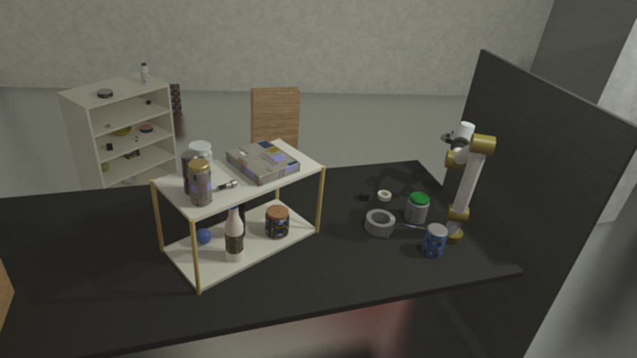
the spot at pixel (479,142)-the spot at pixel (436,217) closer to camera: spot at pixel (479,142)
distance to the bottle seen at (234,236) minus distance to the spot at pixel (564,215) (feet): -0.7
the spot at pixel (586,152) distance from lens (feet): 4.9
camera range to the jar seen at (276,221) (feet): 5.0
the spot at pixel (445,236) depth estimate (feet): 5.0
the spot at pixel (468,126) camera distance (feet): 5.8
